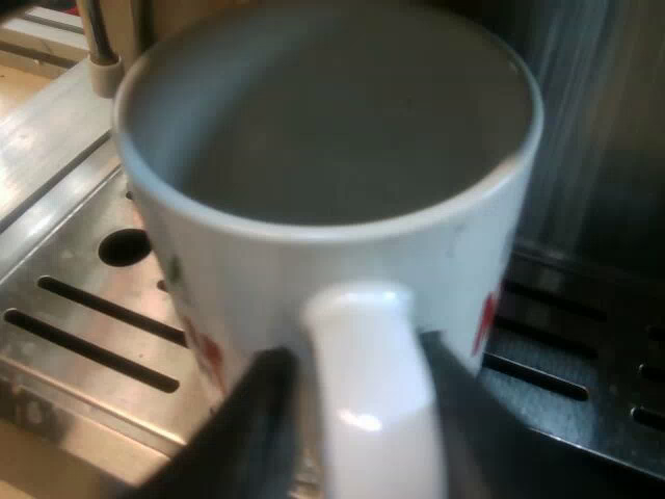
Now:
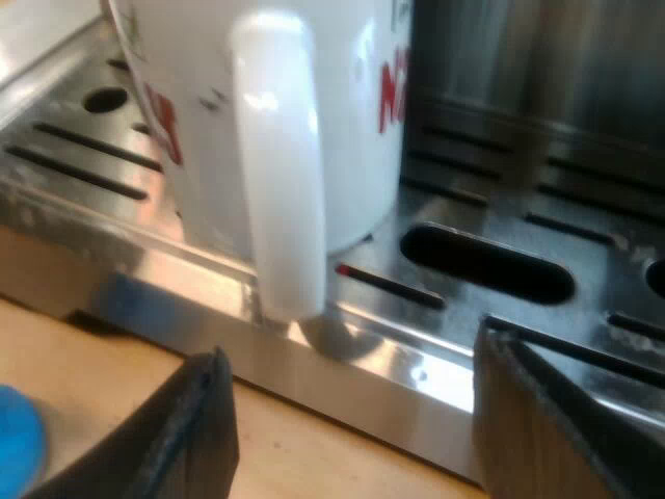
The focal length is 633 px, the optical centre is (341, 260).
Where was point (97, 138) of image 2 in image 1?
[115, 302]
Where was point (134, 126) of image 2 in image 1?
[158, 283]
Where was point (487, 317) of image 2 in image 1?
out of view
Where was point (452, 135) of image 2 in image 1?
[528, 291]
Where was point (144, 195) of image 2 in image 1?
[173, 384]
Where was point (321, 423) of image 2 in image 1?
out of view
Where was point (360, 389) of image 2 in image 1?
out of view
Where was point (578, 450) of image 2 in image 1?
on the gripper
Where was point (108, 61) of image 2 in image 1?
[127, 194]
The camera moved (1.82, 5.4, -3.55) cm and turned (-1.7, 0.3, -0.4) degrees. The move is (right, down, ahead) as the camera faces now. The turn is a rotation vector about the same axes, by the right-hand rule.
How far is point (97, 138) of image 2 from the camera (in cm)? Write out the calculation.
Match in image 1: (115, 302)
Lens distortion: small
With the camera's turn undone = (115, 302) rotated by (1.7, -0.3, 0.4) degrees = (111, 282)
Disparity in y = 282 - 138 = 144 px
Pixels from centre = 282 - 260 = 22 px
Depth = (focal length × move down - pixels from centre × move ahead) / disparity = (633 × 5.4 - 22 × (-3.55)) / 144 = (3418.2 - (-78.1)) / 144 = 3496.3 / 144 = 24.3 cm
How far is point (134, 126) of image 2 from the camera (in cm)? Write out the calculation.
Match in image 1: (158, 283)
Lens distortion: small
With the camera's turn undone = (158, 283) rotated by (1.7, -0.3, 0.4) degrees = (154, 263)
Disparity in y = 263 - 126 = 137 px
Pixels from centre = 263 - 260 = 3 px
Depth = (focal length × move down - pixels from centre × move ahead) / disparity = (633 × 5.4 - 3 × (-3.55)) / 137 = (3418.2 - (-10.65)) / 137 = 3428.85 / 137 = 25.0 cm
